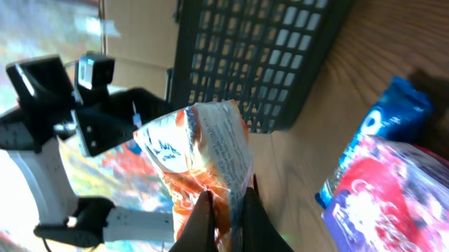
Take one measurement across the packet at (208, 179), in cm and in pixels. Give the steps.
True size ≈ 3.5 cm
Edge pixels: (171, 195), (252, 162)
Size in the image = √((252 − 171)² + (195 − 162)²) = 87 px
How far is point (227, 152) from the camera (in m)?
0.081
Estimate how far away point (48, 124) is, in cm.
36.5
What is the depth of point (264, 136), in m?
0.687
